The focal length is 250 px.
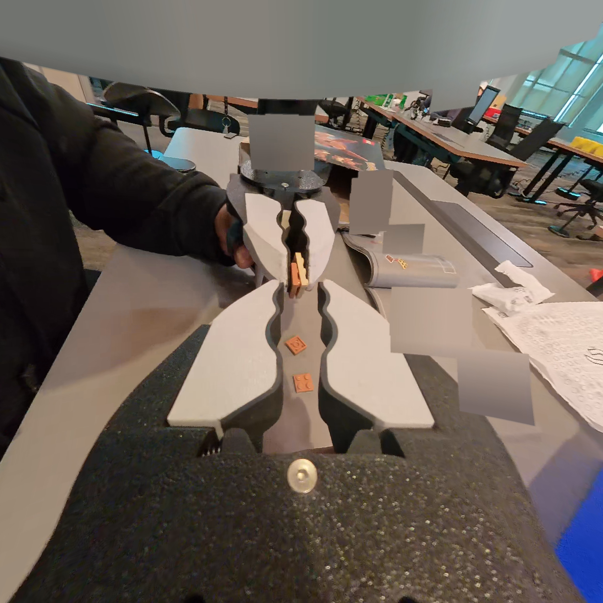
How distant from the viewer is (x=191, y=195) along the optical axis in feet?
0.954

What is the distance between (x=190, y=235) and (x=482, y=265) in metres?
0.477

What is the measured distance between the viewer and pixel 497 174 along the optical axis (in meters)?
2.339

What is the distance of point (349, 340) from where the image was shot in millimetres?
88

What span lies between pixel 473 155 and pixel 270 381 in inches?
105.02

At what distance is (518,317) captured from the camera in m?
0.340

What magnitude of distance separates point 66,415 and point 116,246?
0.662ft

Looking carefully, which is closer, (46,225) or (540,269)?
(46,225)

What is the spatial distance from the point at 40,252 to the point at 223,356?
0.733 ft

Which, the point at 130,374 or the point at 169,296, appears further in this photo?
the point at 169,296

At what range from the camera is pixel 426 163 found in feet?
10.284

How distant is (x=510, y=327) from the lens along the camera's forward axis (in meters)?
0.330

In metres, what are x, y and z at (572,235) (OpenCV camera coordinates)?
(3.443, -0.839, 3.212)

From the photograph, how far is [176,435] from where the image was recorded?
0.060 meters

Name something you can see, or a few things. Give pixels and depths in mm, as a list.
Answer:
- open instruction booklet (414, 270): 333 mm
- printed box (349, 150): 521 mm

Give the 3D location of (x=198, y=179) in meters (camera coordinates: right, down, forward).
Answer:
(-0.121, -0.144, 0.299)

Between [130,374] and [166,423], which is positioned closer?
[166,423]

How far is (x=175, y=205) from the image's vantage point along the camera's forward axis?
0.947 ft
